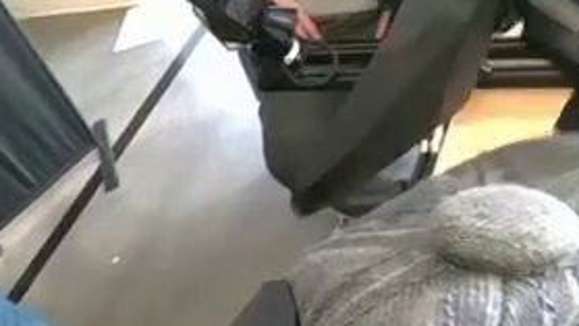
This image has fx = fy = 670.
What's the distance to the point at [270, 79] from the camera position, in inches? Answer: 38.5 inches from the camera.
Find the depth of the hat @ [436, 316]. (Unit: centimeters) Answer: Close to 8.0 centimeters.
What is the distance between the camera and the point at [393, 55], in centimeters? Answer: Looks like 14.9 centimeters.
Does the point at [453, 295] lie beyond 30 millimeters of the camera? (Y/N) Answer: Y
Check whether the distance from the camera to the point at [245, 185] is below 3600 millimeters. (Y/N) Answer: Y
